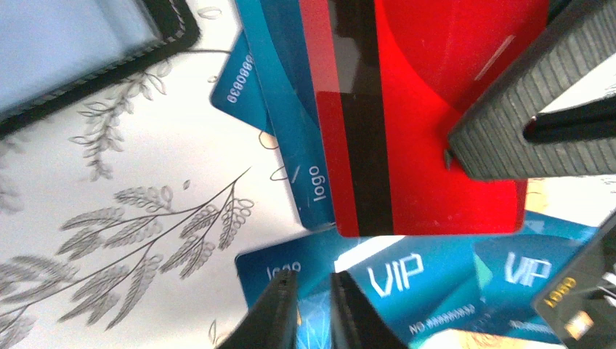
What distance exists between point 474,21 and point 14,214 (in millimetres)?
136

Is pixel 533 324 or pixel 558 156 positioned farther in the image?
pixel 533 324

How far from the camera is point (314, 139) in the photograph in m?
0.10

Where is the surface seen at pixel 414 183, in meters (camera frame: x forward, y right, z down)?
(0.090, 0.030, 0.003)

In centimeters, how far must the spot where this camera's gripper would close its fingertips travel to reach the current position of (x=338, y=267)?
1.9

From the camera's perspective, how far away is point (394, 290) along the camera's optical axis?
11.6 cm

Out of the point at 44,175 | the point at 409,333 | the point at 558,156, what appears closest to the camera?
the point at 558,156

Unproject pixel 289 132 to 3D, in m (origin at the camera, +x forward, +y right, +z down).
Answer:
(0.102, -0.006, -0.013)

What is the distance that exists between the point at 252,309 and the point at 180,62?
0.07 metres

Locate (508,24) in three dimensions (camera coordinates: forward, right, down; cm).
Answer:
(7.0, 4.5, -3.3)

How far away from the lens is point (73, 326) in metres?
0.10

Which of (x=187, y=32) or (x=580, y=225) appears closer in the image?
(x=187, y=32)

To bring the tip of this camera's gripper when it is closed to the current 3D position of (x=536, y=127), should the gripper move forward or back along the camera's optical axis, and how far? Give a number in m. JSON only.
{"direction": "back", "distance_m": 0.020}

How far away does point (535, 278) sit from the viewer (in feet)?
0.43

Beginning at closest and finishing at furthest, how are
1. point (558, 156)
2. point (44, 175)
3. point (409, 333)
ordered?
point (558, 156) → point (44, 175) → point (409, 333)

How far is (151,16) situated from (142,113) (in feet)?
0.09

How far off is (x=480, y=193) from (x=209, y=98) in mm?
85

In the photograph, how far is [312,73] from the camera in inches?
3.31

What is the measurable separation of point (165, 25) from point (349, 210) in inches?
3.02

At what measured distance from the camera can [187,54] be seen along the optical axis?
9.6cm

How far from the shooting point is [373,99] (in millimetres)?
83

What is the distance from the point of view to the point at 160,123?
97 mm

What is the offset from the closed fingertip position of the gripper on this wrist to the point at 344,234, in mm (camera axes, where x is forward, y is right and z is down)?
(6, 10, -15)

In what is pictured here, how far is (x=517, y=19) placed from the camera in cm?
6.9

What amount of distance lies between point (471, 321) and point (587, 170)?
0.274 ft

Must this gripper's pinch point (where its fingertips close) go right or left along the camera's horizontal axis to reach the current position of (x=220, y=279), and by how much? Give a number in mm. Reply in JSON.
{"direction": "left", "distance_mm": 32}

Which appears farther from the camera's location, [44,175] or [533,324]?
[533,324]
